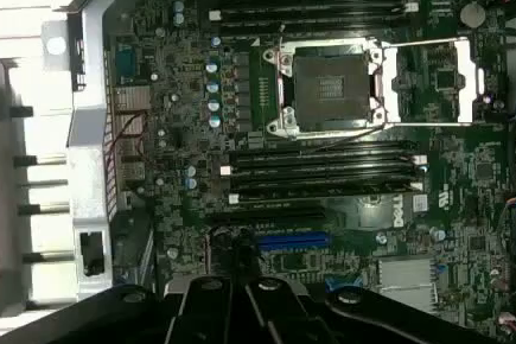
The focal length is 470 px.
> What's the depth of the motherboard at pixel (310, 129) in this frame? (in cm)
The motherboard at pixel (310, 129) lies at roughly 36.0 centimeters from the camera.
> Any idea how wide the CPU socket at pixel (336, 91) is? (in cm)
The CPU socket at pixel (336, 91) is roughly 6.9 centimeters across.
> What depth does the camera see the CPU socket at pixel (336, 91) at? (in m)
The CPU socket at pixel (336, 91) lies at roughly 0.359 meters from the camera.
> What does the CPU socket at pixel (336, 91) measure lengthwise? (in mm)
The longest measurement of the CPU socket at pixel (336, 91) is around 140 millimeters.
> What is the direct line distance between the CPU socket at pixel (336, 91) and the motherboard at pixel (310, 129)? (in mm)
Measured point to point, the CPU socket at pixel (336, 91) and the motherboard at pixel (310, 129) are 35 millimeters apart.
